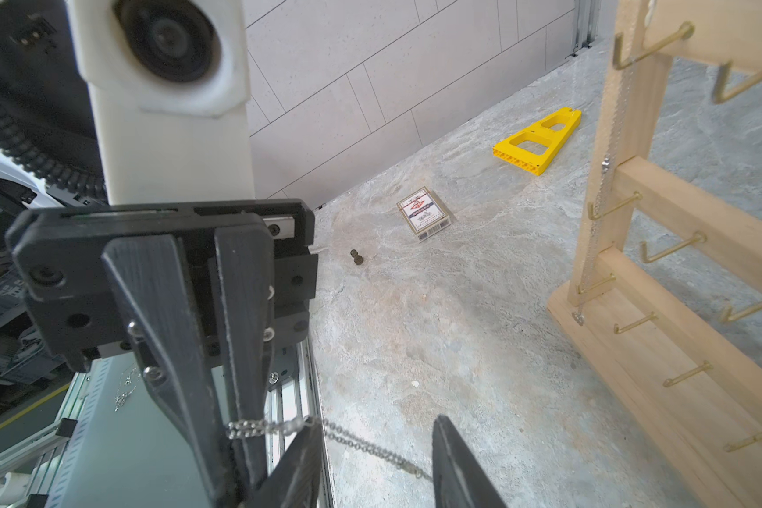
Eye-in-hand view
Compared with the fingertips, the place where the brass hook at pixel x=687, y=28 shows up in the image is higher.
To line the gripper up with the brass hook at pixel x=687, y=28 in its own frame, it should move 13.0 cm right and 11.4 cm up.
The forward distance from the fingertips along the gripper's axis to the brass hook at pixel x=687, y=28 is 9.0 cm.
